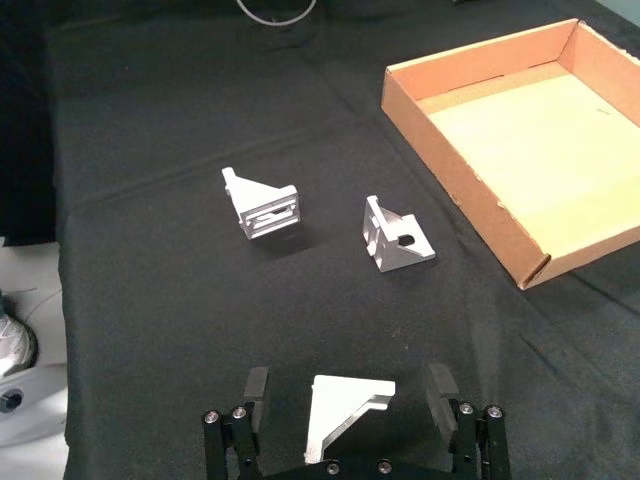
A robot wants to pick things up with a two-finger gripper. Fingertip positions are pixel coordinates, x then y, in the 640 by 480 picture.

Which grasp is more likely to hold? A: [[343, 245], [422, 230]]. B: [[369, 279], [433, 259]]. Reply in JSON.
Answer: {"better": "A", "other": "slips"}

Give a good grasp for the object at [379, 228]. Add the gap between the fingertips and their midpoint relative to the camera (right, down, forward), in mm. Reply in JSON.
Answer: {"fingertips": [[339, 252], [442, 208]], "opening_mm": 84, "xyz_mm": [51, -8, 274]}

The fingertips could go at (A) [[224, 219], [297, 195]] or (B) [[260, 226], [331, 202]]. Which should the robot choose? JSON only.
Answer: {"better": "A", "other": "finger_hits_object"}

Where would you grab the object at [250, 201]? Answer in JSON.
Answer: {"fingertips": [[225, 223], [300, 195]]}

